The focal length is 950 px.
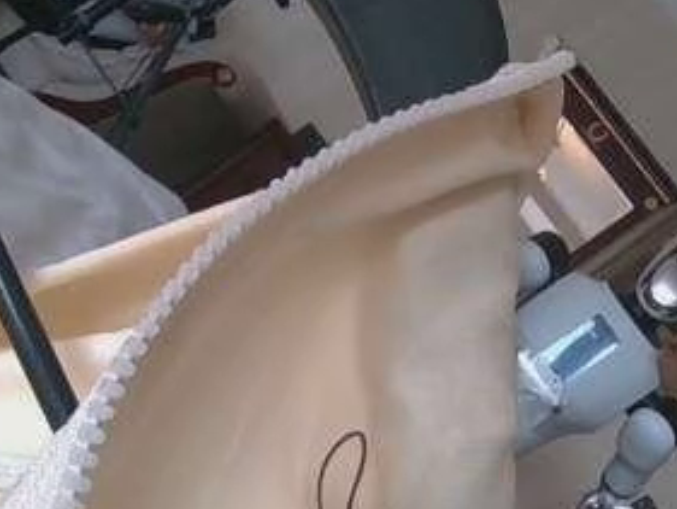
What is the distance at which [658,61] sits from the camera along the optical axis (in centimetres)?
351.0

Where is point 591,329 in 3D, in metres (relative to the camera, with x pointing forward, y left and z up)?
(1.763, -0.481, -0.141)

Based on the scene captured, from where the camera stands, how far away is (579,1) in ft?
11.822

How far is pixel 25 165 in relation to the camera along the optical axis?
93.5 cm

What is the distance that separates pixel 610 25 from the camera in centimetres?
356.6

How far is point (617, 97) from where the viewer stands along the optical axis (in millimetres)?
3507

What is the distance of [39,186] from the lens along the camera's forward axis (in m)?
0.932

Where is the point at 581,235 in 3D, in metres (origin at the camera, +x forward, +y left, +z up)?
(3.362, -0.874, 0.068)

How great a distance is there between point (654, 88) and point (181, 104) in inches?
67.55

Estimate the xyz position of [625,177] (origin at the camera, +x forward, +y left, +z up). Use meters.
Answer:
(3.380, -1.031, 0.276)

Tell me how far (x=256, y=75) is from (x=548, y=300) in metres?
2.174

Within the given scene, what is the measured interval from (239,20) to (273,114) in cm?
66.3

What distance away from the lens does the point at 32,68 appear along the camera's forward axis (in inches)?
121.12

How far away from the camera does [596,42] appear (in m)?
3.559

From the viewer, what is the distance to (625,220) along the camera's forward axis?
3.361 m
